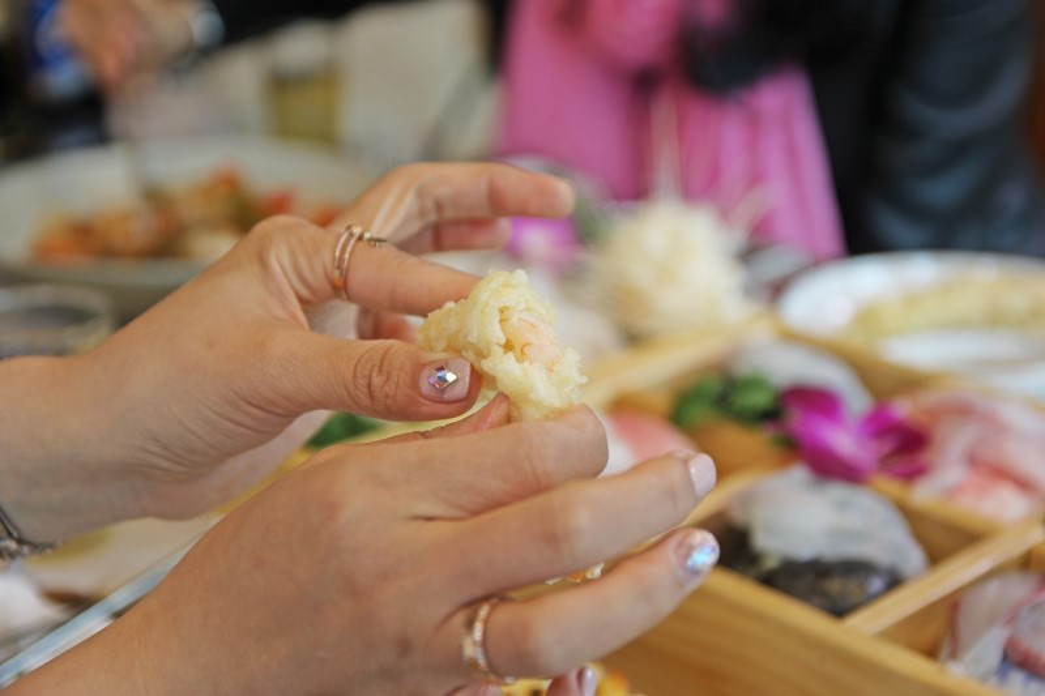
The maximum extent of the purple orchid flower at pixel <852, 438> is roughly 5.6 cm.
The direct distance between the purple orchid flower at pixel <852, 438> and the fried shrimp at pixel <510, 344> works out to 24.3 cm.
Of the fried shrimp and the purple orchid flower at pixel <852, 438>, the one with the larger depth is the purple orchid flower.
